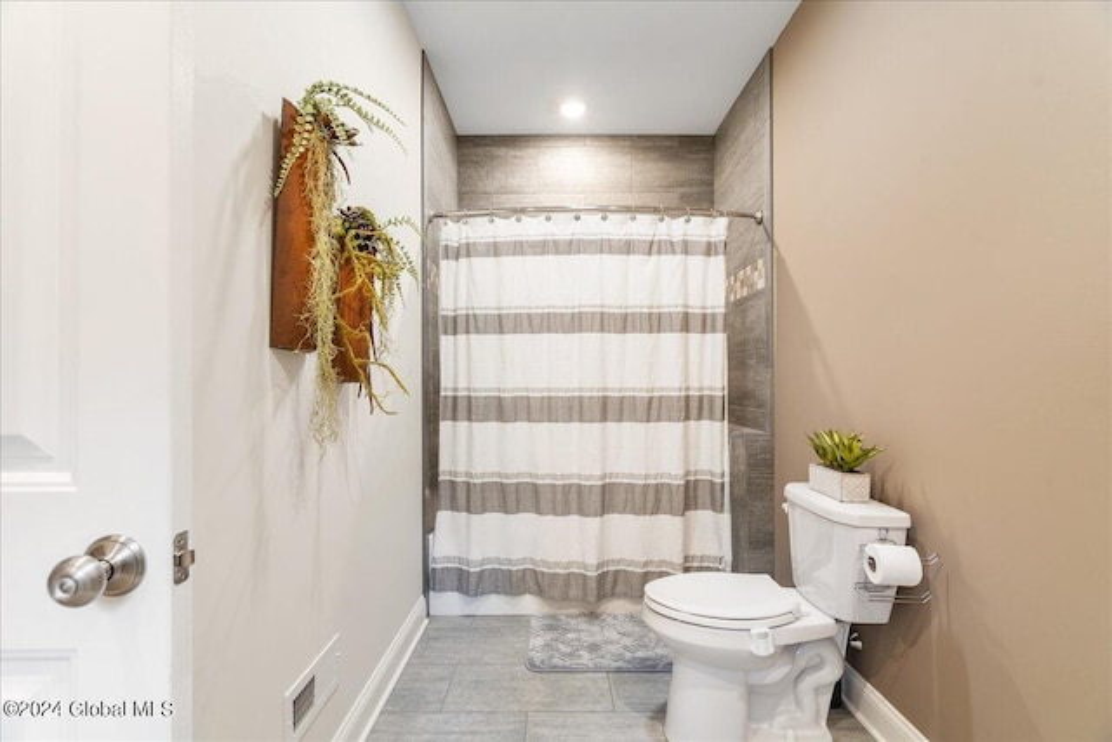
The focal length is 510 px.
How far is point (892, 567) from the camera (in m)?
1.33
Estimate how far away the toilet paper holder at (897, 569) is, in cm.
140.8
